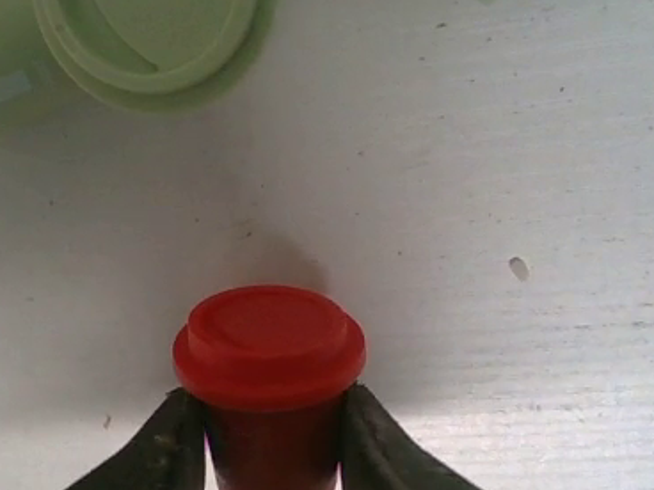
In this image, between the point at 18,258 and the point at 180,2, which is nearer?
the point at 180,2

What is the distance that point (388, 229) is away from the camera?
0.468 ft

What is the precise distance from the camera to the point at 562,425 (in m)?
0.153

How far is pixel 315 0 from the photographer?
0.132m

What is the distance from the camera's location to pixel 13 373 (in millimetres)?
151

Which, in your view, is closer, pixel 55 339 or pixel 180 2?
pixel 180 2

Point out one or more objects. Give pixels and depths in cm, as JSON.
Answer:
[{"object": "red capsule", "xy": [269, 354], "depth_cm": 11.7}]

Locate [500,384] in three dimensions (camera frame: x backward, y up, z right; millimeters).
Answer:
(-151, -30, 36)

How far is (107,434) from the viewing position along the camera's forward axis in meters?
0.155

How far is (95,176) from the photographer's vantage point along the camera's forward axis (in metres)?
0.140

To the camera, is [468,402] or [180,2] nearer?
[180,2]

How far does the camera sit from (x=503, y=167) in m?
0.140

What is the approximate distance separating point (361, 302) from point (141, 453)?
62mm

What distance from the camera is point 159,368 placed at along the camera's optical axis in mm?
151

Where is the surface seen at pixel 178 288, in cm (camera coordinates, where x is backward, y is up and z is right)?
(-14.6, -0.9, -3.2)

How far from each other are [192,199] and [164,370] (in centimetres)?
3.9

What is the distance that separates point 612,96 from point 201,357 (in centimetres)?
8.8

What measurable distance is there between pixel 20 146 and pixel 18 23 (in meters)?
0.038
